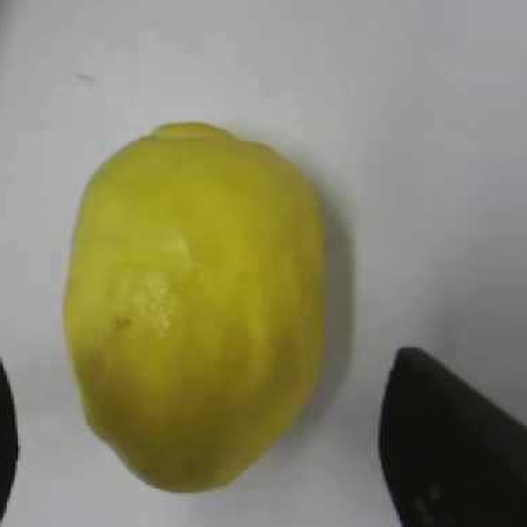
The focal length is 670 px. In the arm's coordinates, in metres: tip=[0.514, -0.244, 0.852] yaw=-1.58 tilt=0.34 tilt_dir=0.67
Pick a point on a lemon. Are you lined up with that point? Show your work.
Lemon: pixel (196, 294)
Going straight down, the gripper lands at: (217, 379)
Offset right in the picture ≈ -0.004 m
Offset up in the picture ≈ 0.017 m
Picture right, in the arm's axes = (cos(yaw), sin(yaw)) = (cos(-1.58), sin(-1.58)) = (-0.009, -1.000)
Picture up, in the arm's axes = (-sin(yaw), cos(yaw)) = (1.000, -0.009)
Move = offset right × picture right + offset up × picture up = -0.004 × (-0.009, -1.000) + 0.017 × (1.000, -0.009) = (0.017, 0.004) m
New position = tip + move = (0.514, -0.244) + (0.017, 0.004) = (0.531, -0.240) m
Distance to move = √(0.017² + 0.004²) = 0.017 m
Lined up (within 0.02 m)? 0.017 < 0.02, so yes
